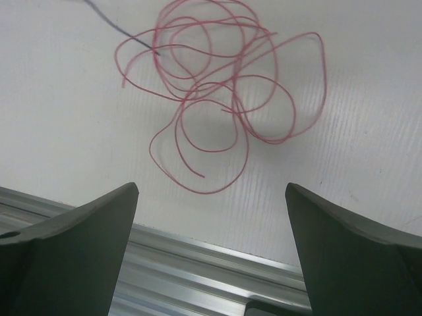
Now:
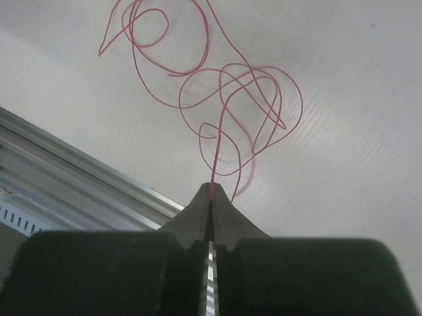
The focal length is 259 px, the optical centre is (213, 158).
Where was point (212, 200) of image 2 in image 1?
on the gripper
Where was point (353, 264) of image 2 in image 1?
on the gripper
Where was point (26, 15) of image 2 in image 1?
out of view
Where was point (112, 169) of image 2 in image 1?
[48, 201]
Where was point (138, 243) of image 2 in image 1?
on the gripper
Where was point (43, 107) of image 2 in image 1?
out of view
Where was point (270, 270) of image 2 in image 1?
on the gripper
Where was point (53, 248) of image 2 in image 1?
on the gripper
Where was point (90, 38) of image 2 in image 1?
out of view
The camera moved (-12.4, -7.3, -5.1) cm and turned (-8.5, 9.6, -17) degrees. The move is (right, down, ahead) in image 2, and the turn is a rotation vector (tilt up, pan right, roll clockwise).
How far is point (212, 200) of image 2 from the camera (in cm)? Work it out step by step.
Match in image 1: it moves with the camera, so can't triangulate
Depth by eye ≈ 11.4 cm
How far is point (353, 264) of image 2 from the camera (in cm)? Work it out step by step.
Match in image 1: it moves with the camera, so can't triangulate
Depth by eye ≈ 3.2 cm
